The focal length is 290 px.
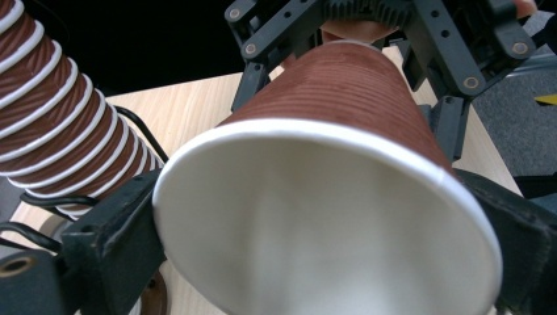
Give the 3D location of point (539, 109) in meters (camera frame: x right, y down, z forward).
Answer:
(0.973, -0.181, 1.056)

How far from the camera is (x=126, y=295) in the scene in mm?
60

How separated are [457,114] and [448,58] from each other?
24 mm

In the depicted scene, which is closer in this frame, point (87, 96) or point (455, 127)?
point (455, 127)

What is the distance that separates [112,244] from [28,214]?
45.2cm

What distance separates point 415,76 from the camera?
15.1 cm

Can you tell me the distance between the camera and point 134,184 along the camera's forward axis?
7.0cm

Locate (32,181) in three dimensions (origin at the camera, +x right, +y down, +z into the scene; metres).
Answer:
(-0.167, 0.016, 0.192)

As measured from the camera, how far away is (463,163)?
0.289 metres

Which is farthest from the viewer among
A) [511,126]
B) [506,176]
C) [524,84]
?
[524,84]

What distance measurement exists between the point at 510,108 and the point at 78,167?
1.374 m

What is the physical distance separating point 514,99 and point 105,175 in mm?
1398

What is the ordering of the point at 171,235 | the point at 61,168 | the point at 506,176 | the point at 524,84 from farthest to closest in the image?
the point at 524,84, the point at 506,176, the point at 61,168, the point at 171,235

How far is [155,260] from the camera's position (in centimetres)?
7.1

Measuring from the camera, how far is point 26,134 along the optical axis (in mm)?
171

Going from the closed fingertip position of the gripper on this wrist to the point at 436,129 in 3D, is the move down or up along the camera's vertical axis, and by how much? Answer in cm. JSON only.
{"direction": "up", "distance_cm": 1.8}

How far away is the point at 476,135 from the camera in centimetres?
30.5

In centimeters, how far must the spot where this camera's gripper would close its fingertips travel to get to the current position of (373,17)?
8.9

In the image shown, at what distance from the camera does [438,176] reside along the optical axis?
0.041 m

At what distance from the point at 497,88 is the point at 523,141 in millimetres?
270

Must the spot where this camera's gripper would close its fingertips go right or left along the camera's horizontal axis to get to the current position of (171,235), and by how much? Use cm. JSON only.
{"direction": "left", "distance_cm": 3.6}

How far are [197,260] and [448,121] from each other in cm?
10.0

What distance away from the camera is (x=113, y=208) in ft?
0.199

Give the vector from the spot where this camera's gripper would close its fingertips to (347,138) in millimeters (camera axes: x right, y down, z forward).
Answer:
(0, -10, -73)

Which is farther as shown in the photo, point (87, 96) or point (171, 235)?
point (87, 96)

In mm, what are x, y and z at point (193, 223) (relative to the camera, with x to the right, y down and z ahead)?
(-22, 17, 74)

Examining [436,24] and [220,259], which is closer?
[220,259]
